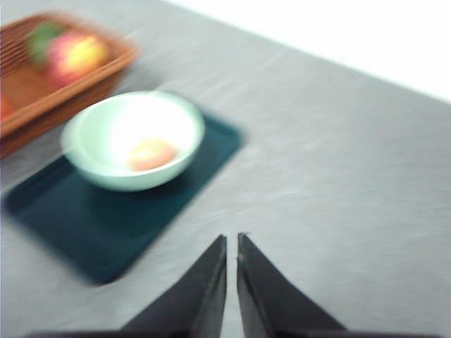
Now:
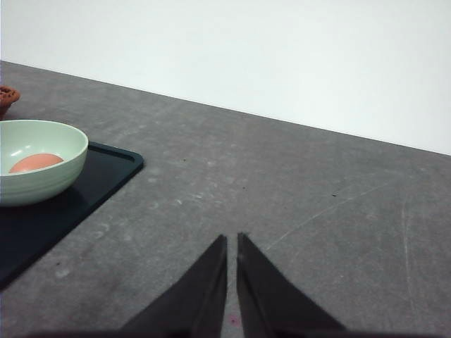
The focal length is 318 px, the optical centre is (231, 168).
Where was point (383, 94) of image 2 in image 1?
out of view
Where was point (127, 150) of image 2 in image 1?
[227, 120]
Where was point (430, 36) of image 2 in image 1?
out of view
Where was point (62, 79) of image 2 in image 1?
[169, 11]
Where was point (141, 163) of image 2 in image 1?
[240, 143]
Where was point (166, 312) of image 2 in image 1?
on the gripper
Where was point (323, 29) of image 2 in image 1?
out of view
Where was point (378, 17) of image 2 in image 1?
out of view
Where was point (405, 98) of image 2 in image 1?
out of view
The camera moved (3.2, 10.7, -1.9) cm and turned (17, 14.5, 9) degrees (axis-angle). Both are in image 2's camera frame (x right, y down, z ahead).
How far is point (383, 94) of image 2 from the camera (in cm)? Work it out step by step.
Same point in image 1: out of view, so can't triangulate
Depth by eye ≈ 65.2 cm
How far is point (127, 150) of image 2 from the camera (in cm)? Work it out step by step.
Same point in image 1: (227, 120)
Lens distortion: small
Without the rotation = (227, 120) rotated by (-17, -14.5, -9) degrees = (144, 223)
Shift in y = 223 - 150 = 73 px
Pixels from centre = 223 - 168 = 55 px
Depth = (focal length · move down - pixels from centre · move ahead) / shift = (318 · 10.7 - 55 · (-1.9)) / 73 = (3402.6 - (-104.5)) / 73 = 3507.1 / 73 = 48.0 cm
